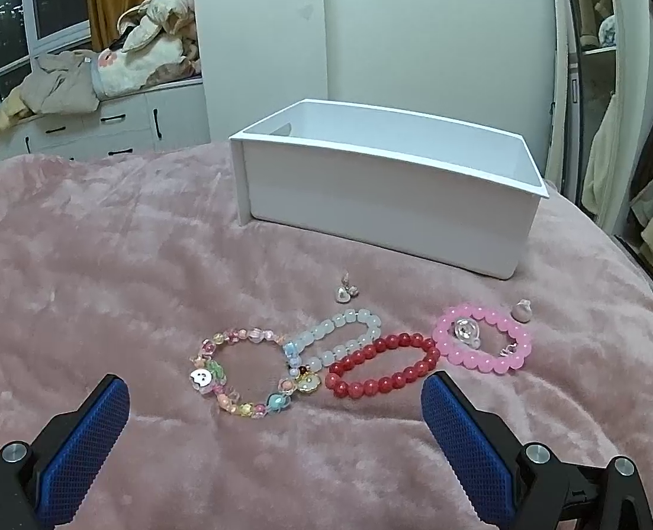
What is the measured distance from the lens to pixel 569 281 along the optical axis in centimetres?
29.8

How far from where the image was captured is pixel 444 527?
14.5 cm

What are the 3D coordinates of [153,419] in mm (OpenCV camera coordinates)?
(-109, 101, 200)

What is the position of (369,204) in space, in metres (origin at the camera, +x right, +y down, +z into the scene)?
(0.040, -0.054, 0.328)

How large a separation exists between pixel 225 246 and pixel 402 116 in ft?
0.87

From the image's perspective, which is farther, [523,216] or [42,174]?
[42,174]

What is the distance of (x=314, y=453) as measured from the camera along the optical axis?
18.6cm

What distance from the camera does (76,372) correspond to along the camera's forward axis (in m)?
0.22

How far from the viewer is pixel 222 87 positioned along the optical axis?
987mm

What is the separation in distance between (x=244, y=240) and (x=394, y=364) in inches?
7.50

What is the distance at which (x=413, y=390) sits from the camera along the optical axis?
0.725 ft

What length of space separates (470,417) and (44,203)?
57.0 centimetres

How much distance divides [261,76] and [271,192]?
795 millimetres

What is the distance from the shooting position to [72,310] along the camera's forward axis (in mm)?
265

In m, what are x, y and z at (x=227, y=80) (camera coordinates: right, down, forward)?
(-0.281, -0.566, 0.973)

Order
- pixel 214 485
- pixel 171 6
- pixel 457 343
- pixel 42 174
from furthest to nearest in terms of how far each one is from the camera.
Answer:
pixel 171 6 → pixel 42 174 → pixel 457 343 → pixel 214 485

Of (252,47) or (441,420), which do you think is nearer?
(441,420)

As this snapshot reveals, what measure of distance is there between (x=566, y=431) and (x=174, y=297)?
1.050 ft

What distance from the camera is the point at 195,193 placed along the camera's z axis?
437 mm

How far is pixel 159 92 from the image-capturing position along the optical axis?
4.122 feet

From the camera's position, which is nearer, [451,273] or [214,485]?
[214,485]

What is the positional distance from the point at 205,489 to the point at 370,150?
27.2cm

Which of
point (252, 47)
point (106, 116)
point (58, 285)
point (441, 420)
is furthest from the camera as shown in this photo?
point (106, 116)
